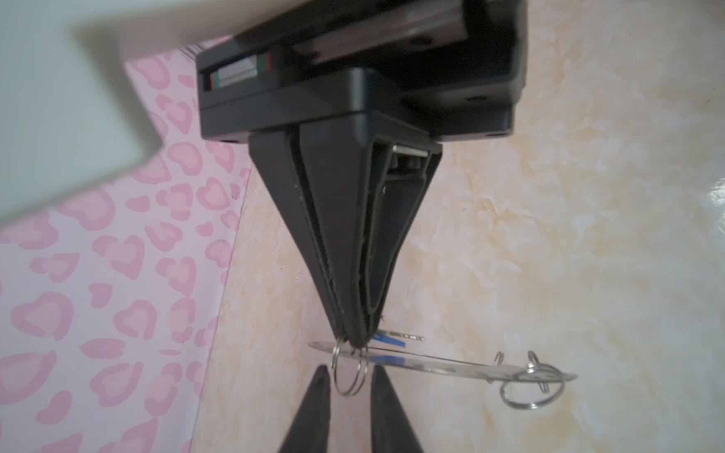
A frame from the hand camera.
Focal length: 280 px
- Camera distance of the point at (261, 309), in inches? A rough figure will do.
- I'd estimate 18in.
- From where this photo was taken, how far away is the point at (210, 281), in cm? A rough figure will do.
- About 57cm.
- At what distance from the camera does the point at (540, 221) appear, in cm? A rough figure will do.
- Roughly 27cm.
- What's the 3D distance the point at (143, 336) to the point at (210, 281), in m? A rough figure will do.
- Best guess: 0.14m.
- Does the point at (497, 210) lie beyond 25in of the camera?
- No
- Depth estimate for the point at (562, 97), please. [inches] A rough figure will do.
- Close to 12in.
